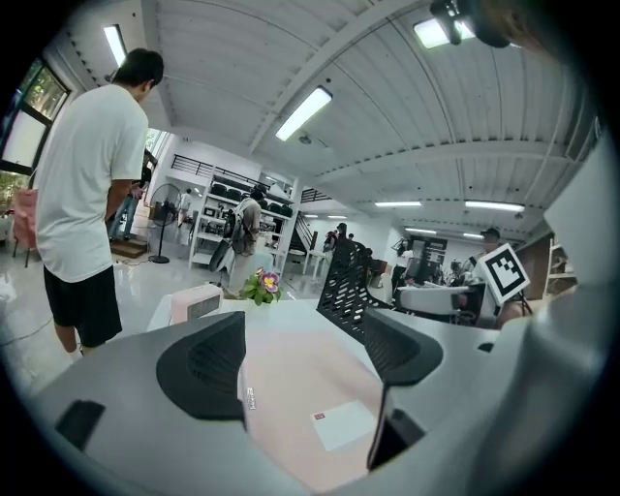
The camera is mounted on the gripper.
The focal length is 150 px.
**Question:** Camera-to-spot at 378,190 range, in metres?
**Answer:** Around 3.67 m

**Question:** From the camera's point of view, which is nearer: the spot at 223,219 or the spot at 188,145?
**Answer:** The spot at 223,219

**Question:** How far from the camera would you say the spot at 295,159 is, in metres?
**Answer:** Around 3.24 m

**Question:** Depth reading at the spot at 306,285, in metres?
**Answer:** Around 3.32 m

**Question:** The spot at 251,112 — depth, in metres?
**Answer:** Around 1.84 m

